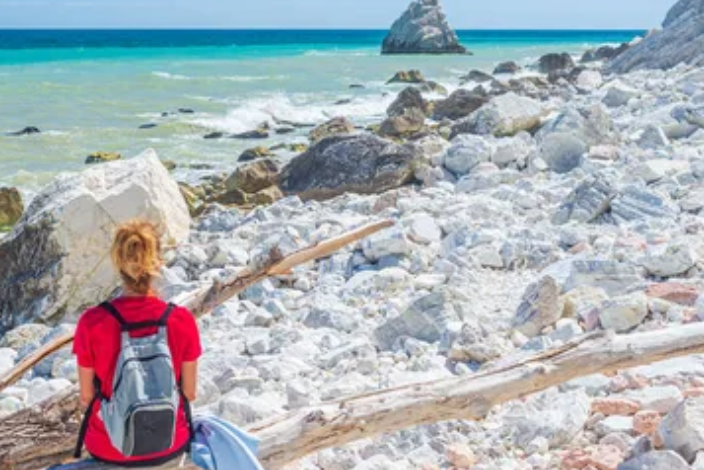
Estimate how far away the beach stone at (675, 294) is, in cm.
592.6
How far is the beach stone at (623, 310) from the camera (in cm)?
559.4
